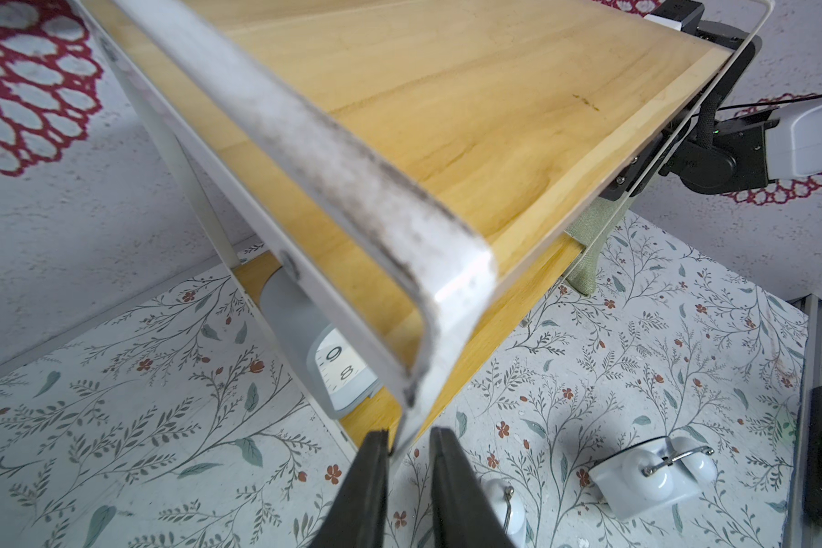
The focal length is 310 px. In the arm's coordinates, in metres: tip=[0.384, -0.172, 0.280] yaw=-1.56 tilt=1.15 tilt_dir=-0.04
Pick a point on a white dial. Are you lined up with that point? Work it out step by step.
White dial: at (339, 362)
Spot straight below the gripper: (417, 443)
Offset right in the image: about -0.035 m
Offset up in the image: about 0.045 m
Image right, in the arm's axes = (cos(yaw), sin(yaw)) = (cos(-1.56), sin(-1.56)) = (0.011, -1.000)
Image up, in the arm's axes = (-sin(yaw), cos(yaw)) = (1.000, 0.011)
Move = offset right * image right + offset up * image up = -0.035 * (0.011, -1.000) + 0.045 * (1.000, 0.011) = (0.045, 0.035) m
Goal = tip + move = (0.384, -0.172) + (0.045, 0.035) = (0.429, -0.137) m
Distance to move = sqrt(0.045^2 + 0.035^2) = 0.057 m
Lined up (within 0.02 m)? 0.057 >= 0.02, so no
